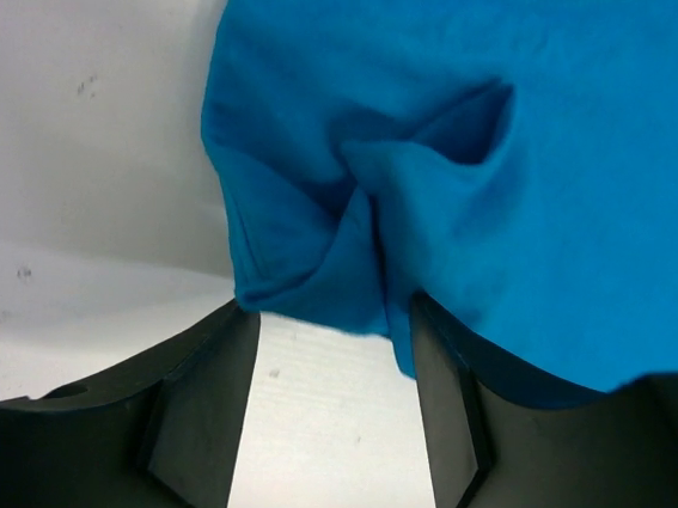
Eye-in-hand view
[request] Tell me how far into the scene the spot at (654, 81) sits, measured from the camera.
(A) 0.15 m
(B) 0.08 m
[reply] A
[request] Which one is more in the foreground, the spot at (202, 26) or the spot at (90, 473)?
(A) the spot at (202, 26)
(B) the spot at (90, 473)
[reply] B
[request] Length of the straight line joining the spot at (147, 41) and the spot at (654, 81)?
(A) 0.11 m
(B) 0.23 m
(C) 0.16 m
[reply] C
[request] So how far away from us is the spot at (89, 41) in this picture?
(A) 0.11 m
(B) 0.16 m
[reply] A
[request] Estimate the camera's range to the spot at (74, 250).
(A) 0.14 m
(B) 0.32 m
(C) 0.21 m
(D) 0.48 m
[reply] A
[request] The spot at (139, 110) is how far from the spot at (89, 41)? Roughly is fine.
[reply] 0.02 m
